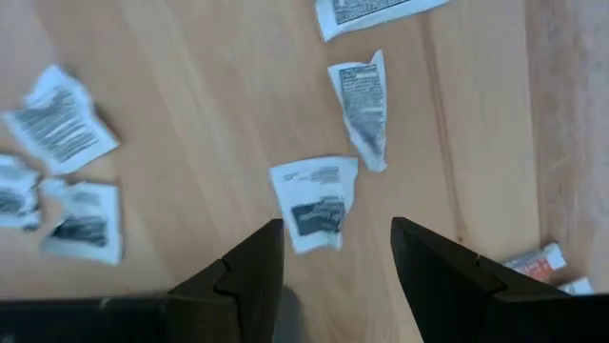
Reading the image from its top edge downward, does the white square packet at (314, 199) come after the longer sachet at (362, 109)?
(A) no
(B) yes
(B)
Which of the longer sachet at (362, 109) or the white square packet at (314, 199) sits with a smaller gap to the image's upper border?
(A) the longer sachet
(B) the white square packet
(A)
